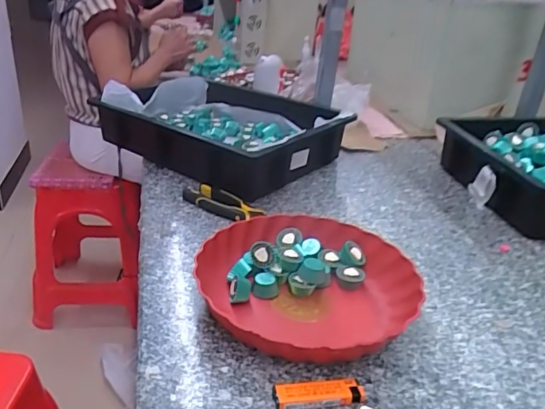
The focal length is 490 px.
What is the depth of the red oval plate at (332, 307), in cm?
56.2
